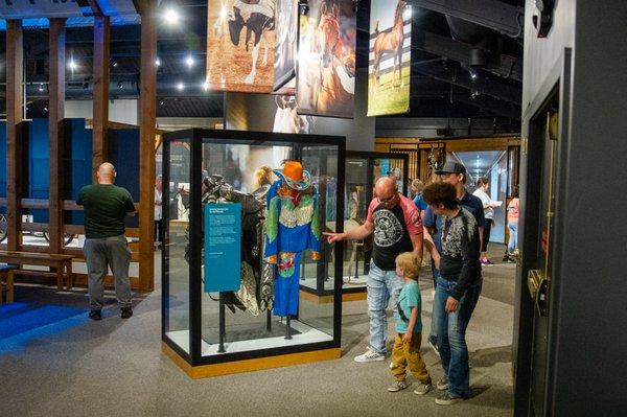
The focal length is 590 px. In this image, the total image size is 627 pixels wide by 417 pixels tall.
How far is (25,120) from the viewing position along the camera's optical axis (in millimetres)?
8273

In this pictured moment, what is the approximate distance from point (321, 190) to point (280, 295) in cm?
118

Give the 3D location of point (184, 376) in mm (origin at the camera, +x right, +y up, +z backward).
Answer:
(-1000, -1303, -4598)

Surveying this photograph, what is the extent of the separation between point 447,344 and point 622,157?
245 centimetres

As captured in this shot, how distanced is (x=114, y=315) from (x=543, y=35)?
532 centimetres

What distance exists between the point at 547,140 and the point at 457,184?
1.74m

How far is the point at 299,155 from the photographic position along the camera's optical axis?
212 inches

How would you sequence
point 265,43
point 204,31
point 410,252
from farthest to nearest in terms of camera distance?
point 204,31, point 265,43, point 410,252

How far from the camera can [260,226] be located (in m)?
4.96

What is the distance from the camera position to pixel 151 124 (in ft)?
25.1

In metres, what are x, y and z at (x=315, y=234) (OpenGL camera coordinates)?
(0.01, -0.22, -5.02)

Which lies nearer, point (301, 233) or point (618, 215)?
point (618, 215)

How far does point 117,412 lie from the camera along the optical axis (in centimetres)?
386

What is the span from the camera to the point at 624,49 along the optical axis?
2.03m

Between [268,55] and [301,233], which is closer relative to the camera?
[301,233]

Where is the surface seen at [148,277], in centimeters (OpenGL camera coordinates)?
(-215, -90, -777)

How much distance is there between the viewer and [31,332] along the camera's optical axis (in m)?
5.74

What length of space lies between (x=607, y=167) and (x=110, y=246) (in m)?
5.37

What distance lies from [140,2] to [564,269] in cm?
692

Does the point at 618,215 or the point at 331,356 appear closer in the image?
the point at 618,215

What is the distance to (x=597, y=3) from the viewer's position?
2.05 m

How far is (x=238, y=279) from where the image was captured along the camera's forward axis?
185 inches

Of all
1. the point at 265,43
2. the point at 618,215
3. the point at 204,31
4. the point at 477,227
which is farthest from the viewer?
the point at 204,31
